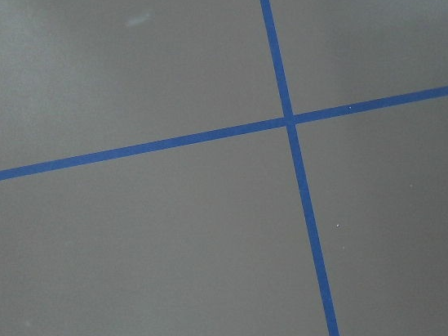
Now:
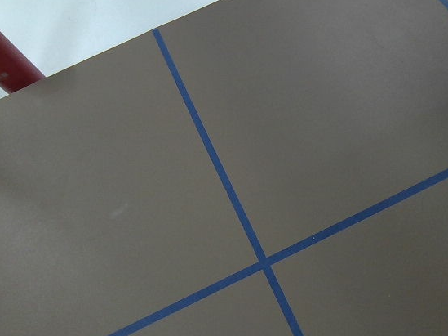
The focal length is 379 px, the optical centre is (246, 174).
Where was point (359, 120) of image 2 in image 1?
out of view
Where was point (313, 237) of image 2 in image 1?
[350, 106]
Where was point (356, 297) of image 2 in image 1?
[376, 179]
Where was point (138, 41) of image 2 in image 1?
out of view
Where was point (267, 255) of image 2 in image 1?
[294, 113]
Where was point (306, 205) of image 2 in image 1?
[352, 70]
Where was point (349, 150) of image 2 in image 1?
[419, 21]
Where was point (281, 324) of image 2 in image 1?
[291, 186]
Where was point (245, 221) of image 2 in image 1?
[279, 70]
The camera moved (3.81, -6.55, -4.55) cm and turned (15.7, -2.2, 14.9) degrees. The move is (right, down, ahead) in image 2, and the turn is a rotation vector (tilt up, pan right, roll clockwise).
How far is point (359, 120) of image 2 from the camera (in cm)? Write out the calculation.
In image 1: out of view, so can't triangulate
Estimated depth ~ 50.1 cm
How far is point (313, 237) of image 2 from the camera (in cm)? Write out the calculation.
In image 1: (350, 106)
Lens distortion: small
With the camera's turn undone = (350, 106) rotated by (-15.7, 2.2, -14.9) degrees = (356, 183)
Parallax in y = 183 - 237 = -54 px
Pixels from centre = 183 - 174 = 9 px
Depth = (focal length * move down - pixels from centre * move ahead) / parallax = (379 * (-6.55) - 9 * (-4.55)) / (-54) = (-2482.45 - (-40.95)) / (-54) = -2441.5 / (-54) = 45.2 cm
